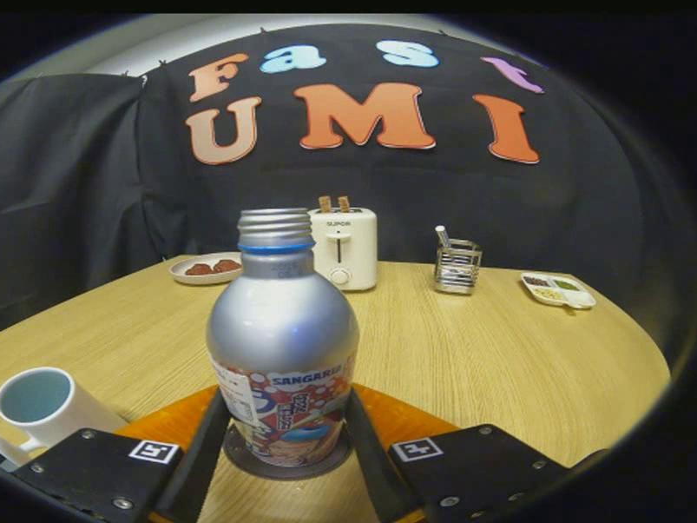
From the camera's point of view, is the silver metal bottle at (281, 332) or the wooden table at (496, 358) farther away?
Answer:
wooden table
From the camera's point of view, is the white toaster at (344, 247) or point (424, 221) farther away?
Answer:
point (424, 221)
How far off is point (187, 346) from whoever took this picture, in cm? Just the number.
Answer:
26.6
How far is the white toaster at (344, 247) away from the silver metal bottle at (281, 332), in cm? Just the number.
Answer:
36.2
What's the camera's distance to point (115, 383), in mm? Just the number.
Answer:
173
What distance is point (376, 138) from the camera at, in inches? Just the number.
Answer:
26.0
